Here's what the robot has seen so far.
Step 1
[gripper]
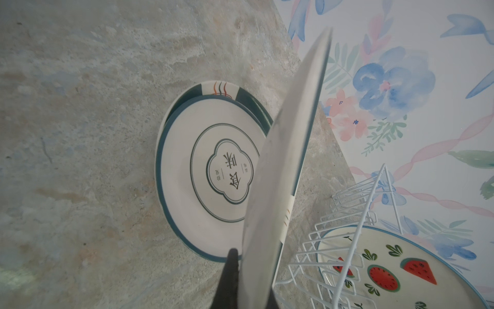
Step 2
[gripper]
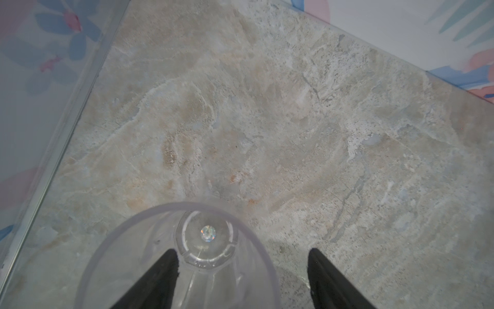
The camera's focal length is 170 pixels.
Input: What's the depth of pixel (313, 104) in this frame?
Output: Roughly 174 millimetres.
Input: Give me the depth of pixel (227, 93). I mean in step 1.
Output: Roughly 233 millimetres.
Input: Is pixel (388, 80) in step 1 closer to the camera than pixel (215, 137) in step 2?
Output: No.
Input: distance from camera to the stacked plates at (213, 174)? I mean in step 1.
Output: Roughly 200 millimetres.
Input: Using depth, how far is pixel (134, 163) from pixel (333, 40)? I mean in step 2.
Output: Roughly 228 millimetres.
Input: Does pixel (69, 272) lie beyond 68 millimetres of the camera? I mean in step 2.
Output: Yes.
